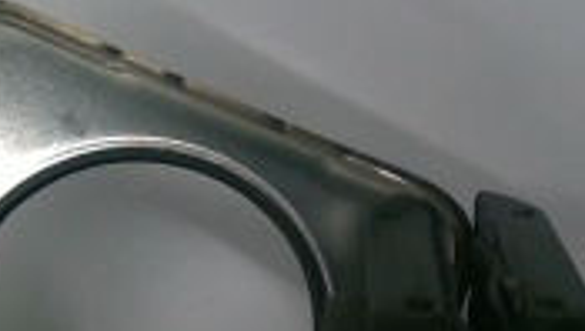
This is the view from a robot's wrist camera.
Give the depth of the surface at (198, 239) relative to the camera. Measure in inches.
5.0 inches
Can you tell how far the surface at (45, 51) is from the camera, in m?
0.119 metres
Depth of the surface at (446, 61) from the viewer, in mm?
128 millimetres
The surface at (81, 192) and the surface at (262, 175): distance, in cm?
3.5 centimetres
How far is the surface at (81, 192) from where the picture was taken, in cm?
12.6 centimetres
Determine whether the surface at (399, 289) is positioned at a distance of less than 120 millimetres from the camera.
Yes
